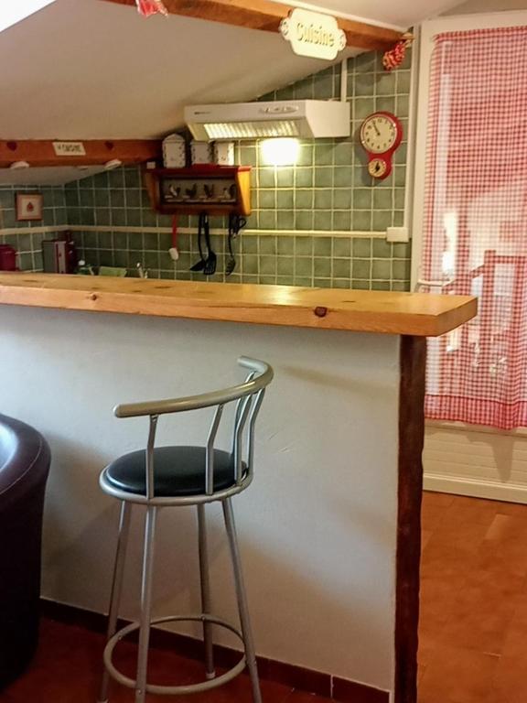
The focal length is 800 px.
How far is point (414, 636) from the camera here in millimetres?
2240

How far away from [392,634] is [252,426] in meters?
0.75

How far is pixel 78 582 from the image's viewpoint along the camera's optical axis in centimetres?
276

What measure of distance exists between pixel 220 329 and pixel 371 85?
2.10 meters

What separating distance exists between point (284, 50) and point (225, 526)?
2237 millimetres

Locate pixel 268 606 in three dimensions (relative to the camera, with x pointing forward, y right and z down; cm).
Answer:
(240, 2, 76)

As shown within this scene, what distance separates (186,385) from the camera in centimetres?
242

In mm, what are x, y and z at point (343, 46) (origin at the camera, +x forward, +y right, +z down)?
(3285, 329, -1252)

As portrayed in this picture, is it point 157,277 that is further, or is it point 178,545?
point 157,277

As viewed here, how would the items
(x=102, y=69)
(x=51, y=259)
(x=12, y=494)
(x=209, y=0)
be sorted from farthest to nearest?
(x=51, y=259), (x=102, y=69), (x=209, y=0), (x=12, y=494)

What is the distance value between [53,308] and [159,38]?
3.75 ft

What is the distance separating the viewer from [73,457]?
2.66 metres

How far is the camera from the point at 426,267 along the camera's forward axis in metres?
3.92

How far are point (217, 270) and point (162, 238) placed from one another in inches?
15.6

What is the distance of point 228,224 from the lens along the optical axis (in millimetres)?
4406

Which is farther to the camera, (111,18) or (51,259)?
(51,259)

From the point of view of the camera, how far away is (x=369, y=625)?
2.27 metres

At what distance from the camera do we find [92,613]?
8.99 ft

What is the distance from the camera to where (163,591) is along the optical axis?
258 cm

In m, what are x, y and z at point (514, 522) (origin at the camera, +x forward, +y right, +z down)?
(3.78, 1.19, 0.81)

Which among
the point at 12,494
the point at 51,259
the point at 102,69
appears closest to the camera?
the point at 12,494

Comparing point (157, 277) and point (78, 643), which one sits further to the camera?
point (157, 277)

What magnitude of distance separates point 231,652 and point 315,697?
297 mm
